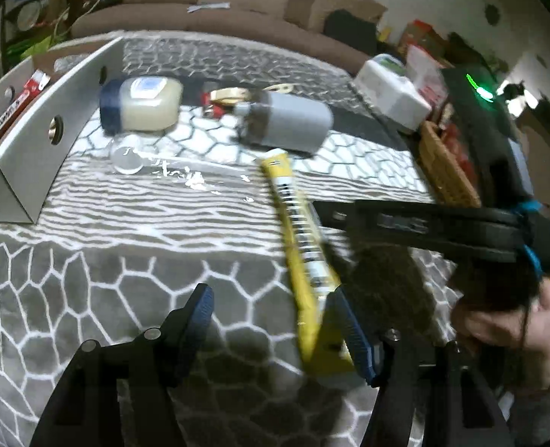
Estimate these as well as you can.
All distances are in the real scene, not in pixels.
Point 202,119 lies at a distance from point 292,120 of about 3.8 inches.
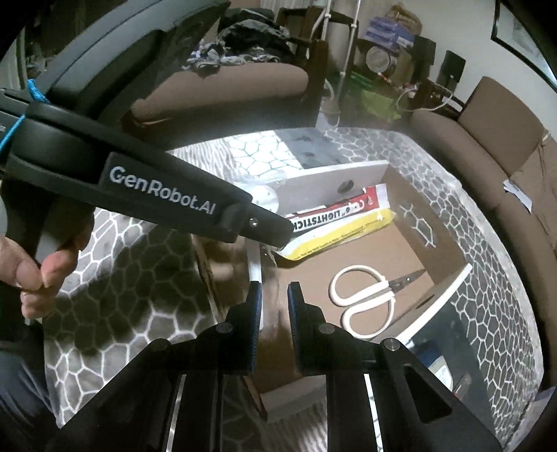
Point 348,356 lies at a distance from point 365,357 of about 0.4 inches.
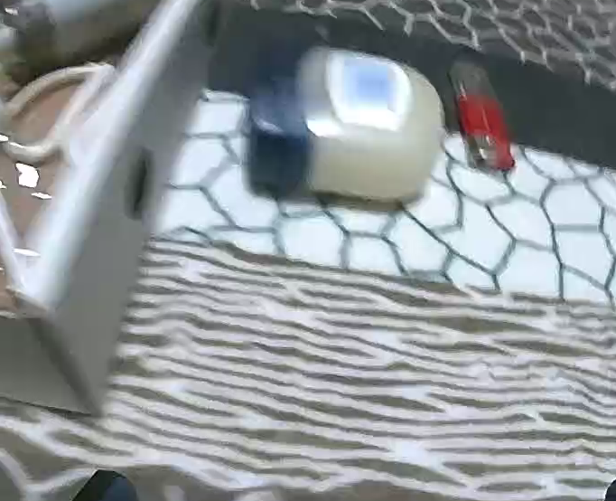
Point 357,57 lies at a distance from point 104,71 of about 4.8 inches.
